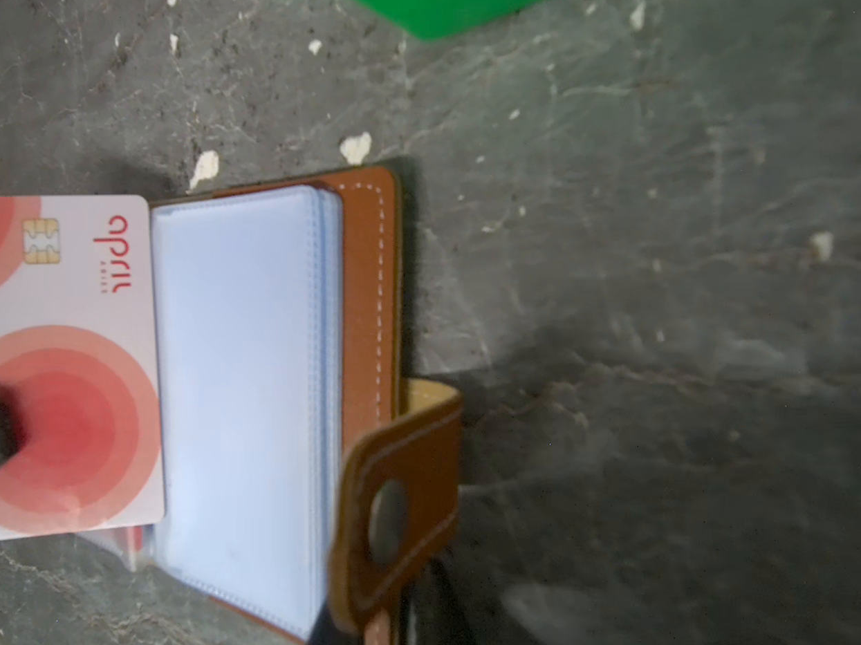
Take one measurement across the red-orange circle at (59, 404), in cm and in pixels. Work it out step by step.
True size: about 5.3 cm
Edges: (49, 326), (77, 529)
Size in pixels = sqrt((77 - 49)^2 + (529 - 326)^2) = 205 px
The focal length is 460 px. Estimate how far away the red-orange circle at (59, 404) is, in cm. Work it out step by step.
Depth = focal length * true size / size in pixels = 460 * 5.3 / 205 = 11.9 cm
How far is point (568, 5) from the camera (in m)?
0.08
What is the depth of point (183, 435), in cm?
12.5
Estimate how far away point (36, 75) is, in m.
0.18
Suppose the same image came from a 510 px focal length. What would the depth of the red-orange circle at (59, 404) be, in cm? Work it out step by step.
Depth = focal length * true size / size in pixels = 510 * 5.3 / 205 = 13.2 cm
